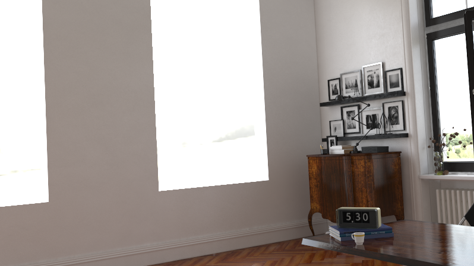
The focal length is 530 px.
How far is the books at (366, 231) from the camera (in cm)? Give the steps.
Opposite edges: (329, 230), (391, 228)
True size ≈ 40.3 cm
Apparent size = √((391 - 329)² + (230 - 228)²) = 62 px
Distance = focal length · true size / apparent size = 530 · 40.3 / 62 = 344.5 cm
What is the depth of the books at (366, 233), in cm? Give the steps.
Opposite edges: (329, 231), (392, 233)
True size ≈ 41.2 cm
Apparent size = √((392 - 329)² + (233 - 231)²) = 63 px
Distance = focal length · true size / apparent size = 530 · 41.2 / 63 = 346.6 cm
